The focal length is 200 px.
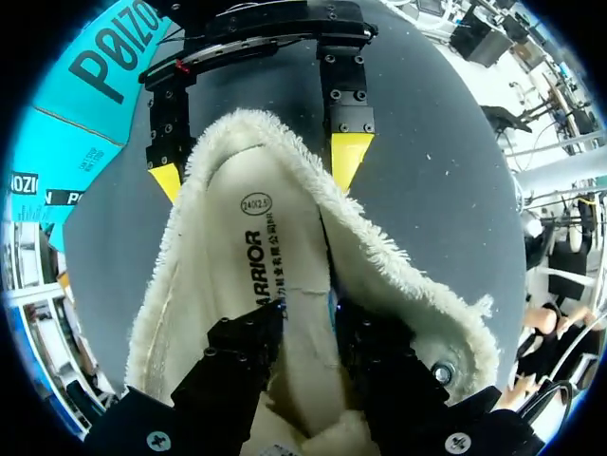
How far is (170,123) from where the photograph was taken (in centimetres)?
7.9

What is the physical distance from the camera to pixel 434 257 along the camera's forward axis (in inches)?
4.77

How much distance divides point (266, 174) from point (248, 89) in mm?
91

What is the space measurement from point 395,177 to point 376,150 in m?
0.022

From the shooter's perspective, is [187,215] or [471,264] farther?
[471,264]

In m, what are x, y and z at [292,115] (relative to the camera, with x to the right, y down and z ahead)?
(-0.012, -0.082, 0.122)

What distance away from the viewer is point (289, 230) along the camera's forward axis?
0.098 metres

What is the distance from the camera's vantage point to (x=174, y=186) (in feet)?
0.286

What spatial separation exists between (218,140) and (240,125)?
13 mm

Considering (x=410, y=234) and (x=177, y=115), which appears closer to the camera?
(x=177, y=115)

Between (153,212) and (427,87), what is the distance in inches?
10.18

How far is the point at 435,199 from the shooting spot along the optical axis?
0.122 m

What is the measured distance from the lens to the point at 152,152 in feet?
0.264

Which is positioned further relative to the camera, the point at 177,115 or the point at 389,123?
the point at 389,123

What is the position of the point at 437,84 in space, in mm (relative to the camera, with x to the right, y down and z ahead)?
(125, -145, 123)

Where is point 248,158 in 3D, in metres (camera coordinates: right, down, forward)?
(-0.031, -0.039, 0.095)

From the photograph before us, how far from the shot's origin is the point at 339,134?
3.42 inches

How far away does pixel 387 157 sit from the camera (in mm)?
122

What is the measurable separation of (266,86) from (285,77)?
0.055 ft

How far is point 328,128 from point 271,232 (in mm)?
59

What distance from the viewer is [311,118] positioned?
122 millimetres
